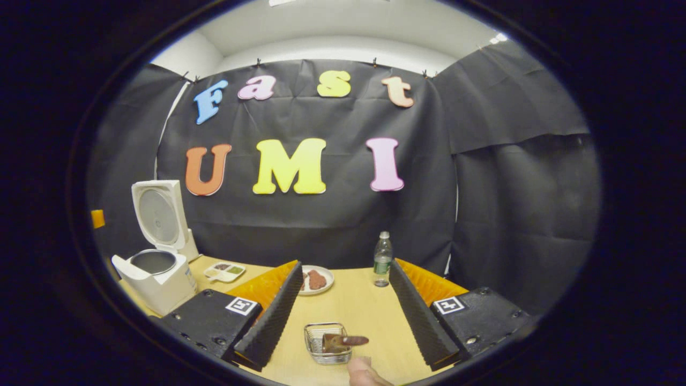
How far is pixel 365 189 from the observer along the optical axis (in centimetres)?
81.6

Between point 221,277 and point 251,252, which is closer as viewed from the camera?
point 221,277

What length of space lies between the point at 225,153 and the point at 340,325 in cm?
97.5

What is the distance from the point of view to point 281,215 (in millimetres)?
769

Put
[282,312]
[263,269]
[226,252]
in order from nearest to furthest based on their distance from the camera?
[282,312] < [263,269] < [226,252]

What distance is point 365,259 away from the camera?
0.84 metres

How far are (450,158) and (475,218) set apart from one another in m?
0.42

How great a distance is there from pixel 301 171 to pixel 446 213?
82.5 centimetres

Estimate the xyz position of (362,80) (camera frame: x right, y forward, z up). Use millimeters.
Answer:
(111, 838, 831)

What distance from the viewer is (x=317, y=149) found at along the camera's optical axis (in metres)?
0.81

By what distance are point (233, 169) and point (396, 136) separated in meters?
0.87

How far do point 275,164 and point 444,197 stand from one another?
0.92 metres

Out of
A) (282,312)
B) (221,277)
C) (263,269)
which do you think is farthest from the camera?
(263,269)

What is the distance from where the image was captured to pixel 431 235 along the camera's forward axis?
2.870ft

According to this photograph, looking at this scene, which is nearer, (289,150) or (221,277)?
(221,277)

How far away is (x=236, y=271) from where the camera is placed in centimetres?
54.5

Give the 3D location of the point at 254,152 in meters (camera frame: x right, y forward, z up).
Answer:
(-0.452, 0.762, 0.256)

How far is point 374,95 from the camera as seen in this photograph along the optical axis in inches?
33.16

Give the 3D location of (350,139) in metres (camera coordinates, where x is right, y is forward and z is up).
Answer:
(0.030, 0.829, 0.329)

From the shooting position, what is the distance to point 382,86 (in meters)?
0.85

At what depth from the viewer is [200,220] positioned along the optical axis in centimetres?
66.9

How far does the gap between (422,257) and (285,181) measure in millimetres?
888
